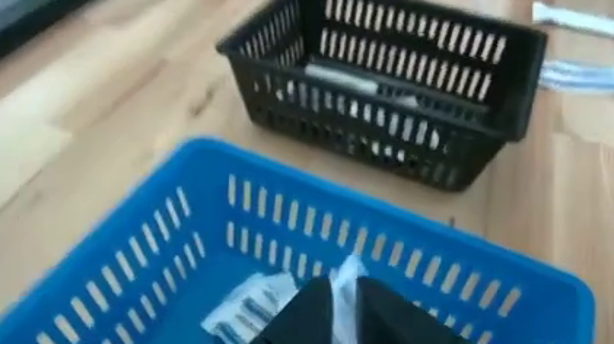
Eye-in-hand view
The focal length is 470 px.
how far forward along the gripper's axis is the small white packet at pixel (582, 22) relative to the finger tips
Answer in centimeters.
33.0 cm.
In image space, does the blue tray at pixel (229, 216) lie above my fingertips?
Yes.
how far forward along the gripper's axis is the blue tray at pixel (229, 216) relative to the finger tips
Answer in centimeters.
9.4 cm.
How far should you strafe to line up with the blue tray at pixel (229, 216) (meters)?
0.041 m to the left.
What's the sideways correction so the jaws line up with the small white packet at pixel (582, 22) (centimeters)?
22.4 cm to the right.
